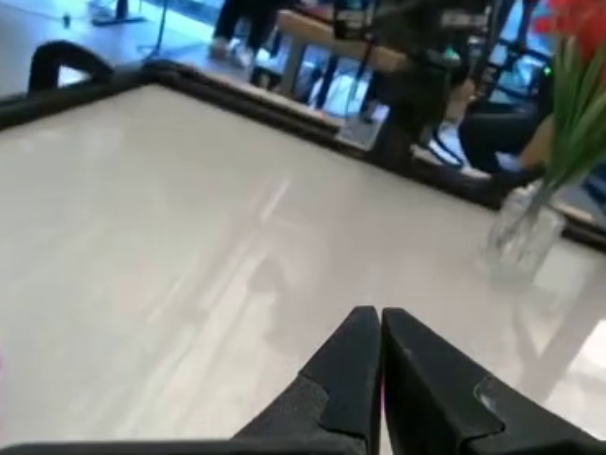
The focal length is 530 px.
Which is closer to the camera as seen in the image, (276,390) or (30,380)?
(30,380)

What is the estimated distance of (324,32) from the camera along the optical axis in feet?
6.30

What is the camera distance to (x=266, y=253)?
17.99 inches

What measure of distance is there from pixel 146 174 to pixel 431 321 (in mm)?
298

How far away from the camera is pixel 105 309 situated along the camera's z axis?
1.115 feet

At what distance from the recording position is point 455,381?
2.78 inches

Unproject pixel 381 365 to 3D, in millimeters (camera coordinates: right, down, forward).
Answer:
(12, 21, 81)

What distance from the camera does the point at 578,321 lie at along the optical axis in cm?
52.5

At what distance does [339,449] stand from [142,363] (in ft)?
0.97

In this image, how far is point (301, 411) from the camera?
0.210ft

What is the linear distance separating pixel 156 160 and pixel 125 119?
0.10 metres

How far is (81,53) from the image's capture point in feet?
2.17

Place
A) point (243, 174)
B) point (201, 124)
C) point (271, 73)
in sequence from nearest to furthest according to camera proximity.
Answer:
point (243, 174)
point (201, 124)
point (271, 73)

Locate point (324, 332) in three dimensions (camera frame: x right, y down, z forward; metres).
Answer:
(0.016, 0.076, 0.385)

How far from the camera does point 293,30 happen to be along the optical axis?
6.410 feet

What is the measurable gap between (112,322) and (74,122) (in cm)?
31.7

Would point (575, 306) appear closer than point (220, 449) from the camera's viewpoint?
No

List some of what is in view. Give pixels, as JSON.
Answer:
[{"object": "clear vase", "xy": [521, 235]}]
